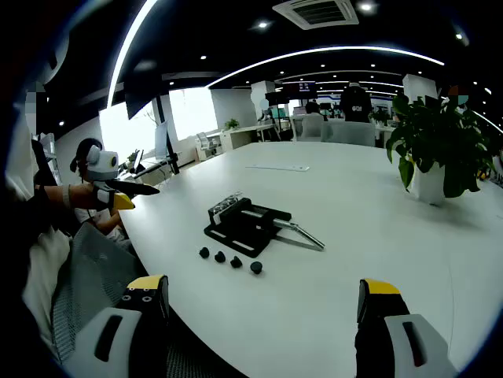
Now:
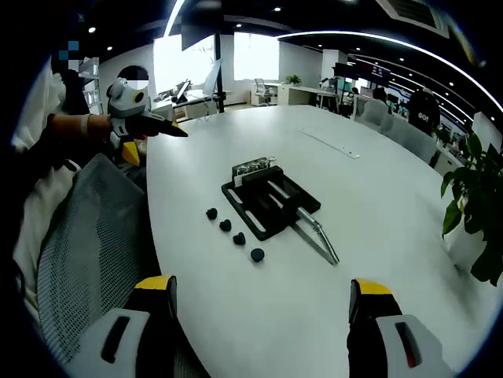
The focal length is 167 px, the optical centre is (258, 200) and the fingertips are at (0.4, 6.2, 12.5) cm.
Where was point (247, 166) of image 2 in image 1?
[220, 205]
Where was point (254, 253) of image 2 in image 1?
[253, 266]
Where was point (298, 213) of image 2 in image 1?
[275, 224]
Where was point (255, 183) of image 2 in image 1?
[231, 216]
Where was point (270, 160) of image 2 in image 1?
[237, 194]
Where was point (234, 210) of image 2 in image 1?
[222, 244]
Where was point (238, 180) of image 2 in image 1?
[217, 218]
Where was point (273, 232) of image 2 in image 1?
[261, 248]
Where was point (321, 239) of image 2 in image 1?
[303, 235]
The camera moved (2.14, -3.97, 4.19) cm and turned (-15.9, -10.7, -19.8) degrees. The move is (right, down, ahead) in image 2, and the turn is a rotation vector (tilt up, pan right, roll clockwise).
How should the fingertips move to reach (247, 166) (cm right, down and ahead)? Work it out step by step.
In image 1: (220, 205)
Lens distortion: small
Corrected for the turn = (220, 205) rotated by (15.9, 10.7, 19.8) degrees = (259, 151)
Shift in y = 151 - 166 = -15 px
Pixels from centre = 151 - 200 = -49 px
Depth = (focal length * move down - pixels from centre * move ahead) / shift = (167 * (-3.97) - (-49) * 4.19) / (-15) = (-662.99 - (-205.31)) / (-15) = -457.68 / (-15) = 30.5 cm
Right of the camera = (x - centre x) * depth / focal length = (247 - 258) * 30.5 / 167 = -2.0 cm
Down from the camera = (y - centre y) * depth / focal length = (166 - 200) * 30.5 / 167 = -6.2 cm
Offset = (right, down, depth) - fingertips = (-2.0, -6.2, 30.5) - (0.4, 6.2, 12.5) = (-2.4, -12.4, 18.0) cm
If I closed now, would that point be between the fingertips? no
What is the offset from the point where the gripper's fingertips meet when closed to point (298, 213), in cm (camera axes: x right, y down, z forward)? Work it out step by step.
In image 1: (275, 224)
Lens distortion: small
Corrected for the turn = (275, 224) rotated by (15.9, 10.7, 19.8) degrees = (305, 188)
Shift in y = 188 - 213 = -25 px
Pixels from centre = 188 - 200 = -12 px
Depth = (focal length * move down - pixels from centre * move ahead) / shift = (167 * (-3.97) - (-12) * 4.19) / (-25) = (-662.99 - (-50.28)) / (-25) = -612.71 / (-25) = 24.5 cm
Right of the camera ≈ 6.0 cm
Down from the camera ≈ 2.0 cm
Offset = (right, down, depth) - fingertips = (6.0, 2.0, 24.5) - (0.4, 6.2, 12.5) = (5.6, -4.2, 12.0) cm
If I closed now, would that point be between the fingertips? no
